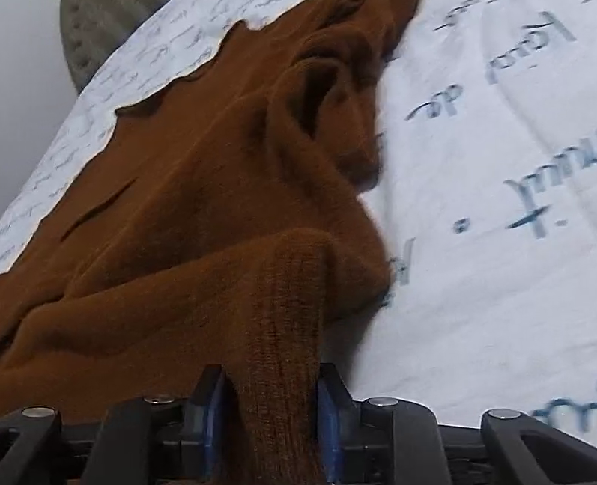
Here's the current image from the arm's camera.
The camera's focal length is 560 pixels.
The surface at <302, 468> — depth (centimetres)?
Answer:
11.7 centimetres from the camera.
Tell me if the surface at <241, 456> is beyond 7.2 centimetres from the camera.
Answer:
Yep
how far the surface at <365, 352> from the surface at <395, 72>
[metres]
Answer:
0.141 metres or so.
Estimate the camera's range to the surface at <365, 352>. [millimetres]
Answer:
It's about 150 millimetres away.
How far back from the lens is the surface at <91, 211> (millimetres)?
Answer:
The surface at <91, 211> sits about 396 millimetres away.
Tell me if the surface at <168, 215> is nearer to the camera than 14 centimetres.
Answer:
Nope
